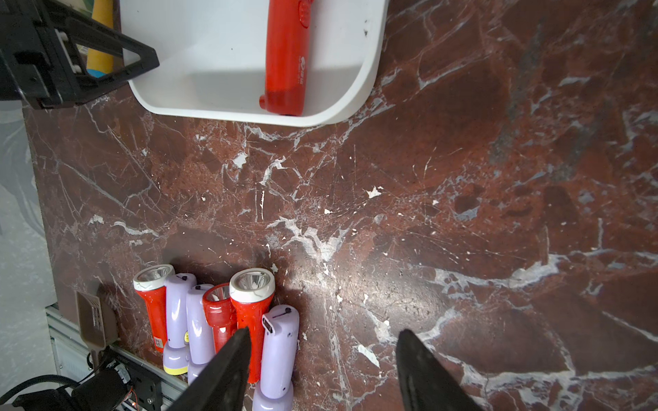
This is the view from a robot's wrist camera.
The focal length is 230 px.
Input: If a banner gradually covered the image from the bottom up, which of the lilac flashlight at pixel <272, 396> or the outermost red flashlight at pixel <149, 278> would be hidden first?
[A] the outermost red flashlight [B] the lilac flashlight
Output: [B]
Input: In a NumPy image array indexed as img[row, col] with row 0 at the top, is the row index of the outermost red flashlight at pixel <149, 278> larger than that of the lilac flashlight at pixel <272, 396>?
[A] yes [B] no
Output: [B]
Input: When the outermost red flashlight at pixel <149, 278> is spotted before the lilac flashlight at pixel <272, 396> during a straight side-to-side glance across the photo, toward which side, left or right, is the glance moving?
[A] left [B] right
Output: [B]
Input: Pushing the lilac flashlight at pixel <272, 396> away from the outermost red flashlight at pixel <149, 278>: left or right, camera view?
[A] right [B] left
Output: [A]
